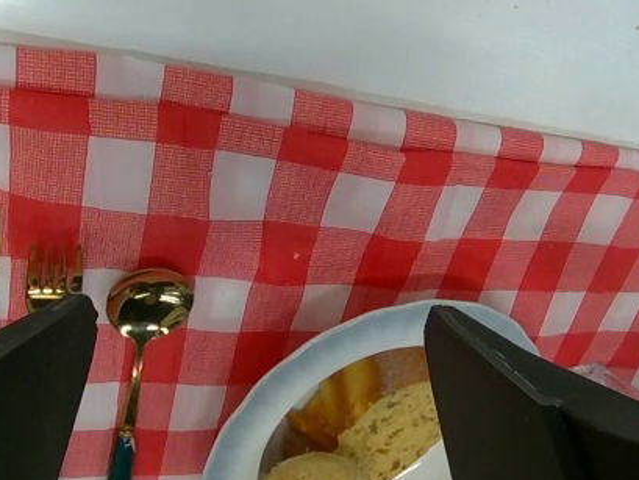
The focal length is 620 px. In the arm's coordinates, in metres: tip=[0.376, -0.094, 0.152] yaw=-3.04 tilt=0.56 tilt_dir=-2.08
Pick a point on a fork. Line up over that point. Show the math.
Fork: pixel (50, 283)
Going straight down, the gripper lands at: (166, 164)
Gap right in the picture ~ -0.053 m
Gap up in the picture ~ -0.050 m
Picture right, in the arm's axes = (cos(yaw), sin(yaw)) = (cos(-3.04), sin(-3.04)) = (-0.995, -0.101)
Picture up, in the arm's axes = (-sin(yaw), cos(yaw)) = (0.101, -0.995)
Move = gap right * picture right + gap up * picture up = -0.053 * (-0.995, -0.101) + (-0.050) * (0.101, -0.995) = (0.048, 0.055) m
Target = tip + move = (0.376, -0.094) + (0.048, 0.055) = (0.424, -0.039) m
Length of the move = sqrt(0.048**2 + 0.055**2) = 0.073 m
Lined up before the move (within 0.02 m)? 0.073 >= 0.02, so no
